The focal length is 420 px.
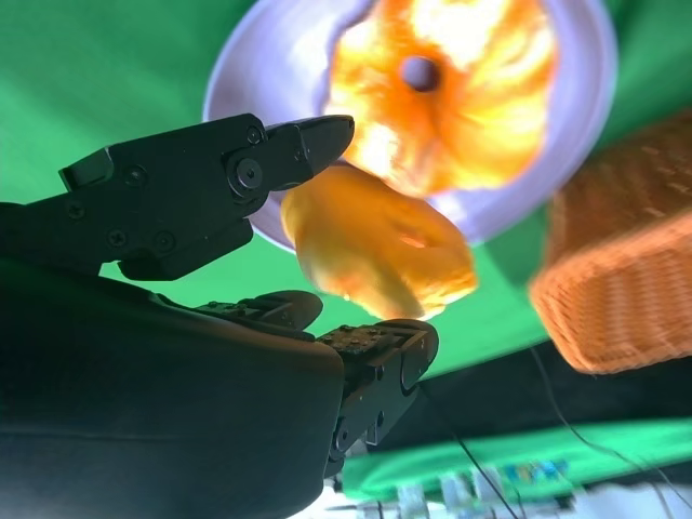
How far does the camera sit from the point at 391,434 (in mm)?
764

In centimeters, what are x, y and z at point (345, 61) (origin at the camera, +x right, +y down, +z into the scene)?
(-0.3, -8.5, 18.0)

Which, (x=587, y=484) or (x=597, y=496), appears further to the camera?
(x=597, y=496)

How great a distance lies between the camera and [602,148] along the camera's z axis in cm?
24.9

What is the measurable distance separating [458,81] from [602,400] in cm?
63.5

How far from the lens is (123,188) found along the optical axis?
0.295ft

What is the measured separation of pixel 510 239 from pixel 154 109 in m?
0.250

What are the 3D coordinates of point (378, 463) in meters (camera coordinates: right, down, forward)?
(0.049, 0.368, 0.751)

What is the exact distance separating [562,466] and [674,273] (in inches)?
21.96

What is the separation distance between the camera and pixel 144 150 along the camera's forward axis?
0.302 ft

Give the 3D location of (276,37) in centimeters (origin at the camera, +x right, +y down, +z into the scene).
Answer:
(-3.0, -8.9, 16.8)

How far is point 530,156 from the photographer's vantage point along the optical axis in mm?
201

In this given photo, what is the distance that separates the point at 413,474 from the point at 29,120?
73.8 centimetres

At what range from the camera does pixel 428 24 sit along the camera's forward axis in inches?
6.48

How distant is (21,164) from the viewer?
206 mm

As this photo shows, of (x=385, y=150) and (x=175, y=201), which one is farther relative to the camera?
(x=385, y=150)

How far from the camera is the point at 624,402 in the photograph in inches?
24.39

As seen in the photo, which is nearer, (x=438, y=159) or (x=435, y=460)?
(x=438, y=159)

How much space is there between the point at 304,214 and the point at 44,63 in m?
0.122

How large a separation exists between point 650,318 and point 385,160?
25.5 cm

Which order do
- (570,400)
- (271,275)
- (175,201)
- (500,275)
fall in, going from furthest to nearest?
(570,400)
(500,275)
(271,275)
(175,201)

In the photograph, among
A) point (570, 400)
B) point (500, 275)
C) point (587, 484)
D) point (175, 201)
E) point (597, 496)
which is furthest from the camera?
point (597, 496)

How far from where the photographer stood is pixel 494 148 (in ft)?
0.638
